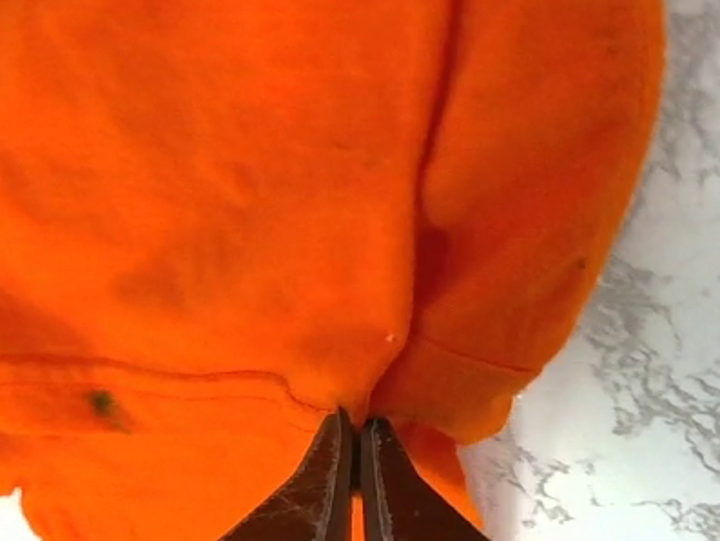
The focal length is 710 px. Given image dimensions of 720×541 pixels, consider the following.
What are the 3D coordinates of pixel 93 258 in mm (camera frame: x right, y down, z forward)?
(-68, -3, 182)

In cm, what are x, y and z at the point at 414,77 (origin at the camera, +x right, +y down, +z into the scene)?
(1.0, -3.6, 13.8)

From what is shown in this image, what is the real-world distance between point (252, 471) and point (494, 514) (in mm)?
69

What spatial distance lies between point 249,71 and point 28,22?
0.050m

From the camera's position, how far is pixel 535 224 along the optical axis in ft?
0.449

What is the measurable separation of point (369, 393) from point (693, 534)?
8.6 centimetres

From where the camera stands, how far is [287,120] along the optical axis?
15.2cm

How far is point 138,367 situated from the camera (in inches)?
7.30

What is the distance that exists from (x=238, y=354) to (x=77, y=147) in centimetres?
6.2

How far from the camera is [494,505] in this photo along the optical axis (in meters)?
0.178

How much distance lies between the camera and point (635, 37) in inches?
4.88

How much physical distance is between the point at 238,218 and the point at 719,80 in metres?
0.101

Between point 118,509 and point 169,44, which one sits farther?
point 118,509

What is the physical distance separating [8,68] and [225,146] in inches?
2.14

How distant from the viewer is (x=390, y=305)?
14.9 centimetres

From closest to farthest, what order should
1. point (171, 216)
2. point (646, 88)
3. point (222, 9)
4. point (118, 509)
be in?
1. point (646, 88)
2. point (222, 9)
3. point (171, 216)
4. point (118, 509)

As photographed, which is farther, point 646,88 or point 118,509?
point 118,509

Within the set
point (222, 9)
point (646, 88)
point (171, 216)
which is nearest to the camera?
point (646, 88)

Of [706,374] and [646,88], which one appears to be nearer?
[646,88]

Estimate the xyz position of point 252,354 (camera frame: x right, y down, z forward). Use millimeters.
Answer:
(-26, 21, 172)

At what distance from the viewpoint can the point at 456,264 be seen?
146mm

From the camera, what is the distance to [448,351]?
14.9cm

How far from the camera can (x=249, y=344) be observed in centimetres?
17.1
